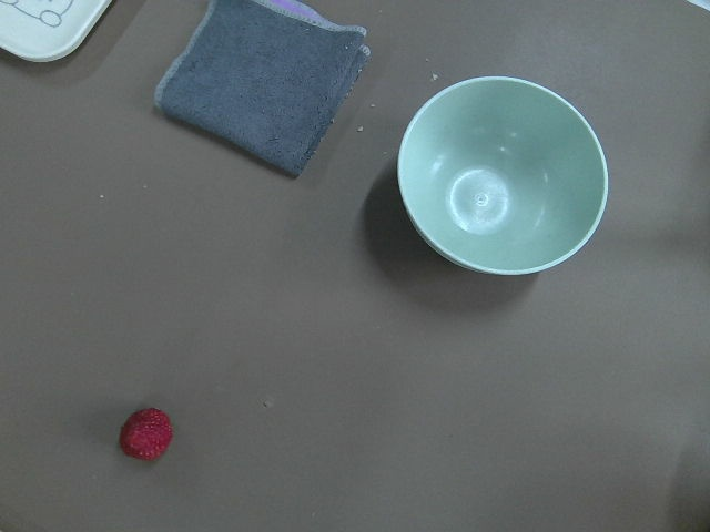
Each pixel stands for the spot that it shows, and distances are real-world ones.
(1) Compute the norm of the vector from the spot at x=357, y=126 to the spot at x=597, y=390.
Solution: 25.8 cm
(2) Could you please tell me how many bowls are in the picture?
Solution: There is one bowl in the picture.
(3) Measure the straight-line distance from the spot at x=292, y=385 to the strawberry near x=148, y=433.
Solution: 9.4 cm
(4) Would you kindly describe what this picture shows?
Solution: The picture shows a brownish-grey surface with a pale green bowl, a red berry, a folded grey-blue cloth and part of a white item with a line drawing on it.
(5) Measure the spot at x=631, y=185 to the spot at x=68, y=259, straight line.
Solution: 41.9 cm
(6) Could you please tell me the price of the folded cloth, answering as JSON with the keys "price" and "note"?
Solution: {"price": null, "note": "I can't tell the price of the cloth from the photo."}
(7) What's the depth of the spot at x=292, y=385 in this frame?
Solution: 35.2 cm
